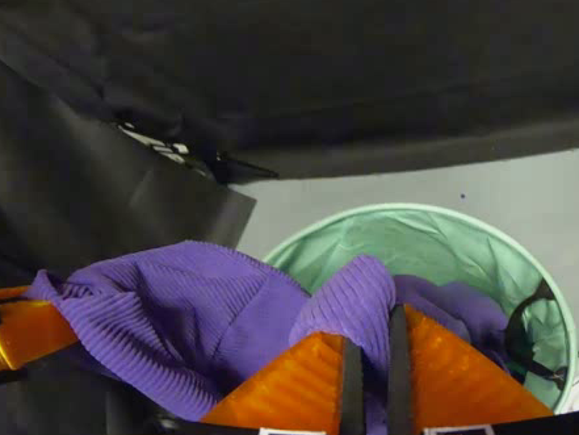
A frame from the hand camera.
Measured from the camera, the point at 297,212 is 1.333 metres away.
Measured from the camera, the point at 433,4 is 0.598 metres away.
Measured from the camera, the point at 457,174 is 1.117 metres away.
